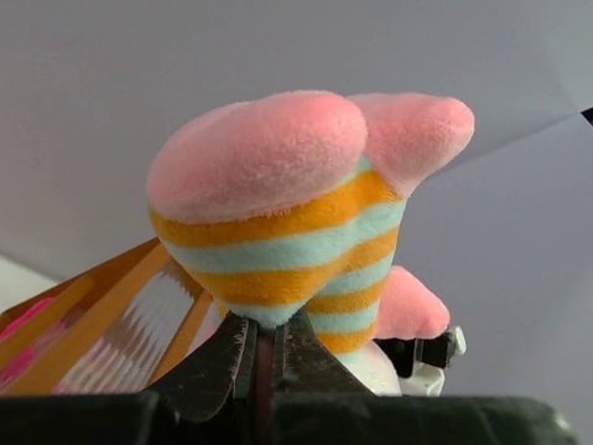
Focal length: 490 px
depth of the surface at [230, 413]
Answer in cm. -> Approximately 7.2 centimeters.
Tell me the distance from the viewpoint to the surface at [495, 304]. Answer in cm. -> Somewhere near 76.1 centimeters.
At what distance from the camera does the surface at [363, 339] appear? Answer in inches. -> The depth is 5.8 inches.
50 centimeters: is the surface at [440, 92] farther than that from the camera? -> yes
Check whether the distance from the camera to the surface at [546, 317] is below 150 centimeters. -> yes
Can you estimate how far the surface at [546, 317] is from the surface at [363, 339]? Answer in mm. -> Somewhere around 687 millimeters.
